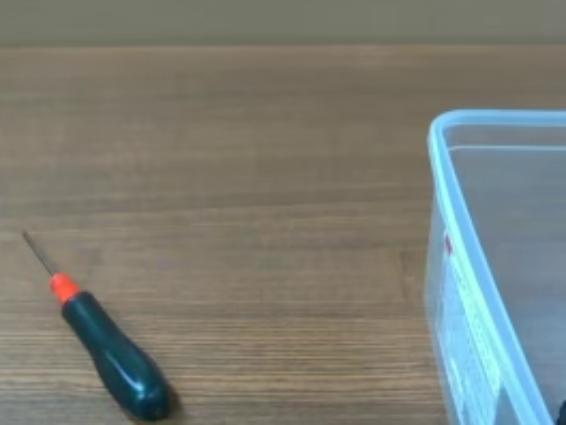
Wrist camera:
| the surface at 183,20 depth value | 60 cm |
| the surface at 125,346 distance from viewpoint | 31 cm |
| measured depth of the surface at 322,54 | 60 cm |
